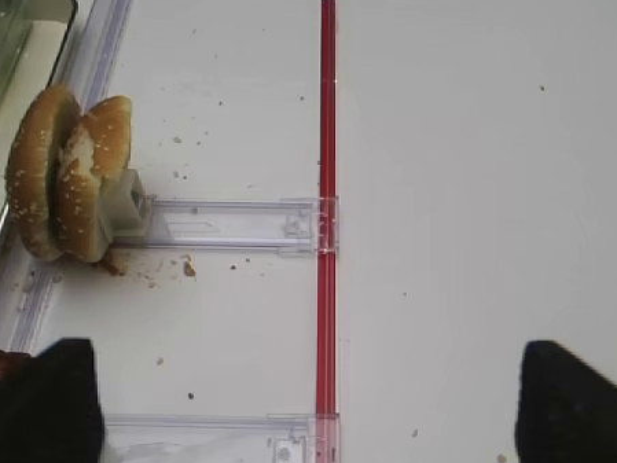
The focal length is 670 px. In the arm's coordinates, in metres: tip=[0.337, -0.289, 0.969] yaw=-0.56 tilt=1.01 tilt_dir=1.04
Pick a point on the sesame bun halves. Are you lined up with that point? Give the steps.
Sesame bun halves: at (70, 179)
Spot straight below the gripper: below the image
Error right in the image ≈ -0.123 m
Error up in the image ≈ 0.162 m
Image right, in the arm's axes = (cos(yaw), sin(yaw)) = (cos(-0.56), sin(-0.56)) = (0.847, -0.531)
Image up, in the arm's axes = (-sin(yaw), cos(yaw)) = (0.531, 0.847)
Move = error right * image right + error up * image up = -0.123 * (0.847, -0.531) + 0.162 * (0.531, 0.847) = (-0.018, 0.203) m
Goal = tip + move = (0.337, -0.289) + (-0.018, 0.203) = (0.319, -0.086) m
Length of the move = sqrt((-0.018)^2 + 0.203^2) = 0.204 m
Lined up (within 0.02 m)? 0.204 >= 0.02, so no
